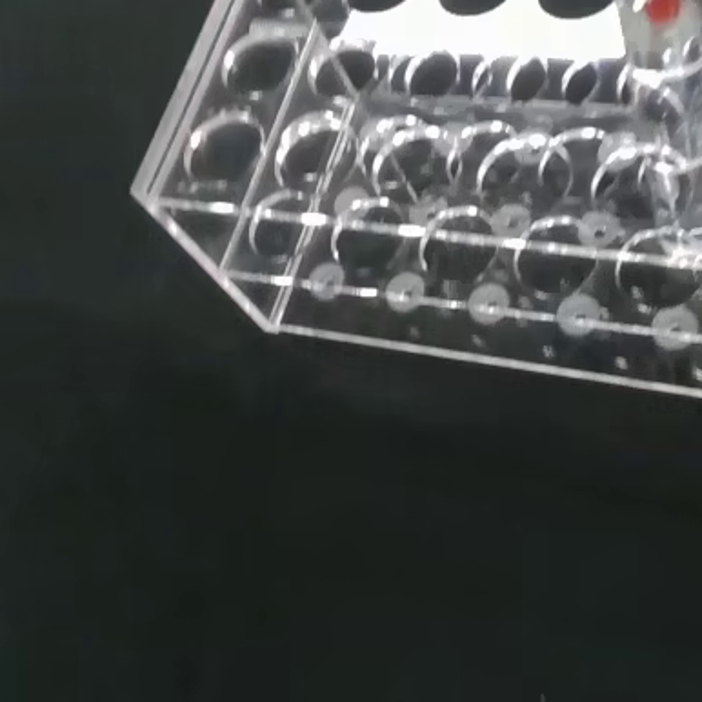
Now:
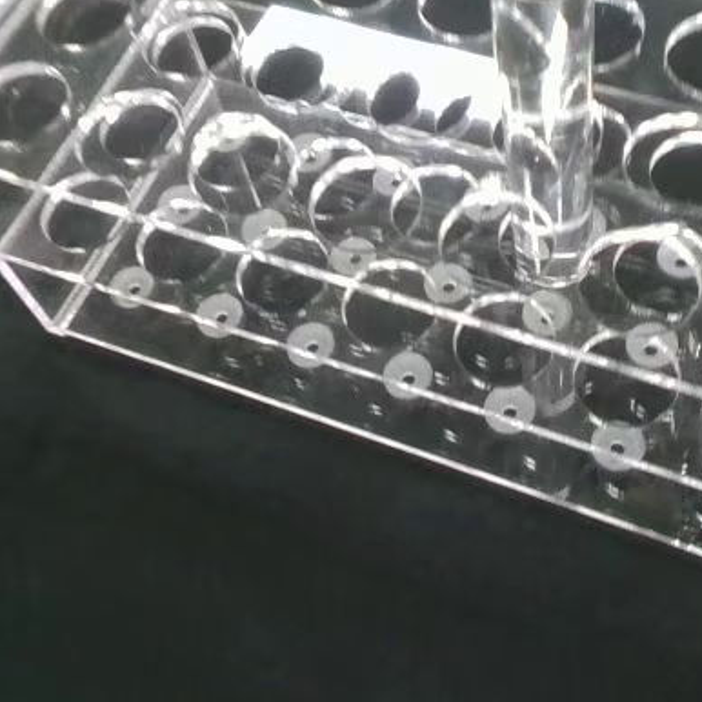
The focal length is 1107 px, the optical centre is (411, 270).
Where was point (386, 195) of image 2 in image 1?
[531, 164]
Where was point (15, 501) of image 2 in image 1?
[272, 472]
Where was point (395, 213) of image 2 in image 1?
[544, 178]
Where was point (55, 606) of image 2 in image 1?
[324, 551]
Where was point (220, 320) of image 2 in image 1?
[408, 295]
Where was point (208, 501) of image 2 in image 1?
[429, 447]
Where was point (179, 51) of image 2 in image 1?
[331, 79]
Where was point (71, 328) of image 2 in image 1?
[284, 323]
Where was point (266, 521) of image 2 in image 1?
[482, 456]
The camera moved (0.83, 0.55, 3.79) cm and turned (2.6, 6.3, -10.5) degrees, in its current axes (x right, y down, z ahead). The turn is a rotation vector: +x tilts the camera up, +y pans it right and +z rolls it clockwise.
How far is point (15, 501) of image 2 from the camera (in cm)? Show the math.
Same point in image 1: (272, 472)
Lens distortion: small
Without the rotation = (272, 472) rotated by (-2.6, -6.3, 10.5) degrees = (104, 488)
Disparity in x = 104 - 15 = 89 px
Pixels from centre = 104 - 411 = -307 px
Depth = (focal length * move right - pixels from centre * move ahead) / disparity = (1107 * 0.83 - (-307) * 3.79) / 89 = (918.81 - (-1163.53)) / 89 = 2082.34 / 89 = 23.4 cm
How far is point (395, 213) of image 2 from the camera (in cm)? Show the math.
Same point in image 1: (544, 178)
Lens distortion: small
Without the rotation = (544, 178) rotated by (-2.6, -6.3, 10.5) degrees = (432, 243)
Disparity in x = 432 - 395 = 37 px
Pixels from centre = 432 - 411 = 21 px
Depth = (focal length * move right - pixels from centre * move ahead) / disparity = (1107 * 0.83 - 21 * 3.79) / 37 = (918.81 - 79.59) / 37 = 839.22 / 37 = 22.7 cm
